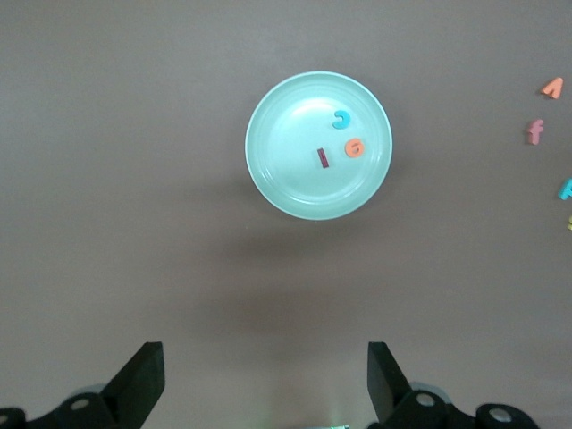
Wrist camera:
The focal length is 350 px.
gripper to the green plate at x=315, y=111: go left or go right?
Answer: right
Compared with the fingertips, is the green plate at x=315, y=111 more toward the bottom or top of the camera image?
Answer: top
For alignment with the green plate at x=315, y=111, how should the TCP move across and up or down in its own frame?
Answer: right by 4.5 cm, up by 18.0 cm
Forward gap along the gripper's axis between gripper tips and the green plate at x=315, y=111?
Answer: 32.3 cm
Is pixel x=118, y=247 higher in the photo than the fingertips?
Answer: yes
